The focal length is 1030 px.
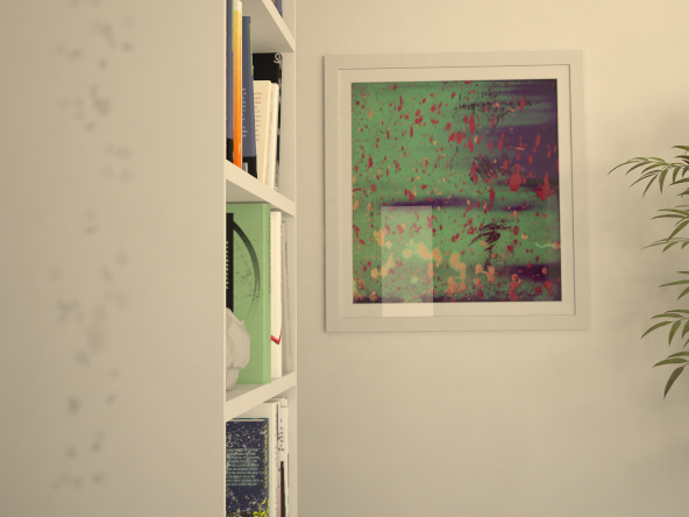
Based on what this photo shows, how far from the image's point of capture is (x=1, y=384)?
5.07 ft

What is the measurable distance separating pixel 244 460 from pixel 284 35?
84 cm

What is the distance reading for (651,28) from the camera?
3190 mm

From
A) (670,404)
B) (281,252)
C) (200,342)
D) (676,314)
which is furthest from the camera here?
(670,404)

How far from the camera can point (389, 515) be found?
3.21 m

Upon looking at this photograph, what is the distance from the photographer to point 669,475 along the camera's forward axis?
10.3ft

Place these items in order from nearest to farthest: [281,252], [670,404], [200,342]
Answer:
[200,342], [281,252], [670,404]

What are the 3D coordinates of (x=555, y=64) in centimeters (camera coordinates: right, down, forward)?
(66, -61, 320)

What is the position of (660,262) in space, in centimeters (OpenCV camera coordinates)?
(98, 1, 316)

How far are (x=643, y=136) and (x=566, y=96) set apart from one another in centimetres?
27

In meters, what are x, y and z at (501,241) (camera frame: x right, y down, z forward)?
(0.49, -0.05, 3.20)

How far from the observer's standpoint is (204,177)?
60.1 inches

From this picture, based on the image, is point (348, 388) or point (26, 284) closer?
point (26, 284)

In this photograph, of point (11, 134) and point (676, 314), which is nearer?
point (11, 134)

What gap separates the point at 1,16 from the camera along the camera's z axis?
1.57 metres

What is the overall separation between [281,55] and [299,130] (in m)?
1.08

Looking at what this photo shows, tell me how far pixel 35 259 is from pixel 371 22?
1967 mm

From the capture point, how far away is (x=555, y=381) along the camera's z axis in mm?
3175

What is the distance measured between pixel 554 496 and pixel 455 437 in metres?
0.35

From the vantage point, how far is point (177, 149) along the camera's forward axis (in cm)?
153

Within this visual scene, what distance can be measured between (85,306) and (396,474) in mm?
1861

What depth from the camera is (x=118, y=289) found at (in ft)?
5.03
